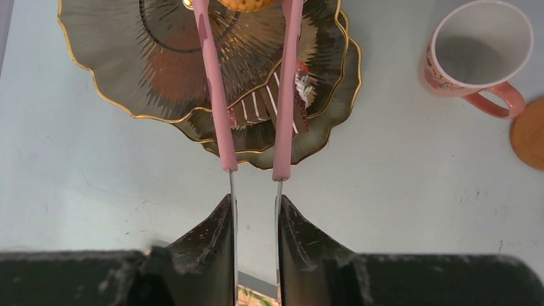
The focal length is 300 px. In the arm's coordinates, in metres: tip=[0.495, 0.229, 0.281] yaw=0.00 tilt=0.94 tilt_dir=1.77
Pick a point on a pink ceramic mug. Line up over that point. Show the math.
Pink ceramic mug: at (480, 46)
Spot straight below the gripper: (309, 183)
Offset right in the picture ≈ 0.191 m
Offset up in the picture ≈ 0.149 m
Picture right, in the arm's axes = (cos(yaw), sin(yaw)) = (cos(0.00), sin(0.00)) = (1.000, 0.000)
Picture up, in the arm's axes = (-sin(yaw), cos(yaw)) = (0.000, 1.000)
Move = offset right × picture right + offset up × picture up = 0.191 × (1.000, 0.000) + 0.149 × (0.000, 1.000) = (0.191, 0.149) m
Goal = tip + move = (0.495, 0.229) + (0.191, 0.149) = (0.686, 0.378) m
Length of the move = √(0.191² + 0.149²) = 0.242 m
Lined up already (within 0.02 m)? 0.242 ≥ 0.02, so no
